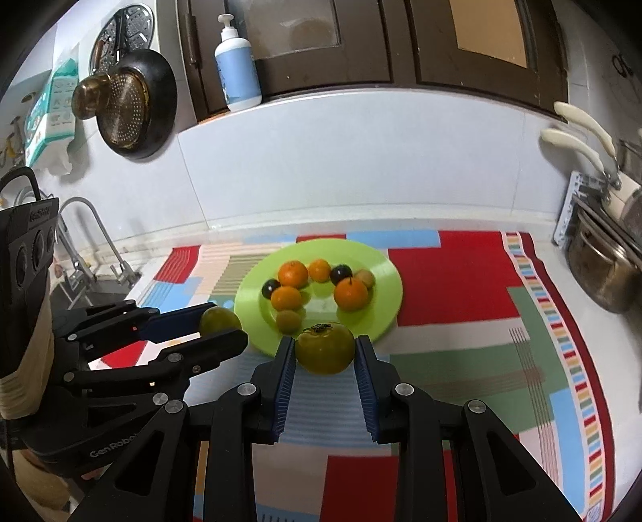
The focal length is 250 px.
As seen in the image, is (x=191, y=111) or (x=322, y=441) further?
(x=191, y=111)

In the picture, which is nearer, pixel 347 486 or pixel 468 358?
pixel 347 486

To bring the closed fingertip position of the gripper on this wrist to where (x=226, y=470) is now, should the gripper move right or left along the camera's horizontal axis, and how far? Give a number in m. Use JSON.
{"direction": "left", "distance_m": 0.025}

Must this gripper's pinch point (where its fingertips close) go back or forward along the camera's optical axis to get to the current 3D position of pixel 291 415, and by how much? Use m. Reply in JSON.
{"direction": "forward", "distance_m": 0.083}

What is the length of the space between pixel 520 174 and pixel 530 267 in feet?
0.530

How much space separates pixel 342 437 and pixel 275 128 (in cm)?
40.1

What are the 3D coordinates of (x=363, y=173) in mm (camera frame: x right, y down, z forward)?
(61, -160, 358)

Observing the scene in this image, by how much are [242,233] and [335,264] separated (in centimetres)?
19.3

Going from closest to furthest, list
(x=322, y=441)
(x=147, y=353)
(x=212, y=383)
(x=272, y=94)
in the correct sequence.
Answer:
(x=322, y=441) → (x=212, y=383) → (x=147, y=353) → (x=272, y=94)

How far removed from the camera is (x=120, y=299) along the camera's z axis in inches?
16.74

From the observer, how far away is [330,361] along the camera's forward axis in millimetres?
106

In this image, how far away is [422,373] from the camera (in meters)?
0.226

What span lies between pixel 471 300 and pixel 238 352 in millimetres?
287

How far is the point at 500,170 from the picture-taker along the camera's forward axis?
1.007ft

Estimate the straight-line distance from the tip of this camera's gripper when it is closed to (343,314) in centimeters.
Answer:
16.9

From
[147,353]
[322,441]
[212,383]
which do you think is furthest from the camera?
[147,353]

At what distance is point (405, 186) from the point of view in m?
0.362

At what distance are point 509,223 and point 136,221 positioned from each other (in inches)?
31.33

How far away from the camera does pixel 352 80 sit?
308 millimetres

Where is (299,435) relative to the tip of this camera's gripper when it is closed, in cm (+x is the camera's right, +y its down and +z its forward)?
(-2.4, 11.1, 6.5)

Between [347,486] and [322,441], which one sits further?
[322,441]

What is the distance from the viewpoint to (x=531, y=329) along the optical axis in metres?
0.230

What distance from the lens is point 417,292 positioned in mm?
312

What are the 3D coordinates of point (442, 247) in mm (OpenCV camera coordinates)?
(190, -47, 364)

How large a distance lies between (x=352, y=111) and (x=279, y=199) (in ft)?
0.631

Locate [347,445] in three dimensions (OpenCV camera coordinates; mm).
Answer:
(20, 151, 183)

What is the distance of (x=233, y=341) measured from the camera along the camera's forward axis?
0.434ft
